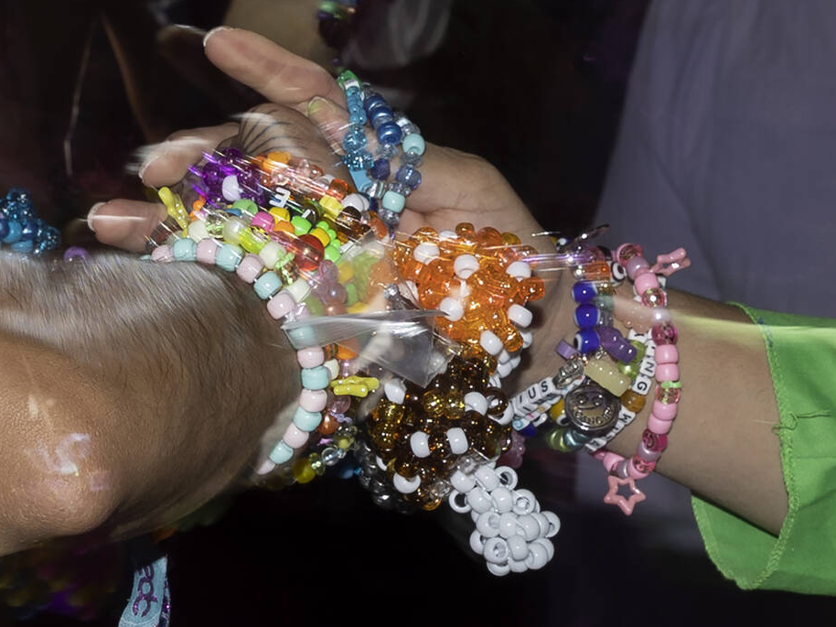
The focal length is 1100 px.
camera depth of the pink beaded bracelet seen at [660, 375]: 31 cm.
